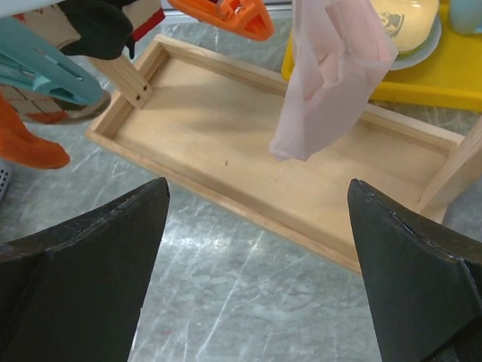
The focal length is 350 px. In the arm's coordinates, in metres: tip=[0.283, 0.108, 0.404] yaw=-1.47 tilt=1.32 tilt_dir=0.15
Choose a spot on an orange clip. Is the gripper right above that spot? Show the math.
Orange clip: pixel (241, 13)
Where the gripper would land: (318, 273)
Offset right in the picture ≈ -0.004 m
Offset up in the picture ≈ 0.076 m
Picture right, in the arm's axes = (cos(yaw), sin(yaw)) = (cos(-1.47), sin(-1.47)) = (0.101, -0.995)
Picture up, in the arm's axes = (-sin(yaw), cos(yaw)) = (0.995, 0.101)
Move = offset right × picture right + offset up × picture up = -0.004 × (0.101, -0.995) + 0.076 × (0.995, 0.101) = (0.075, 0.012) m
Goal = tip + move = (0.283, 0.108) + (0.075, 0.012) = (0.358, 0.120) m
Distance to move = √(0.075² + 0.012²) = 0.076 m
Lined up (within 0.02 m)? 0.076 ≥ 0.02, so no
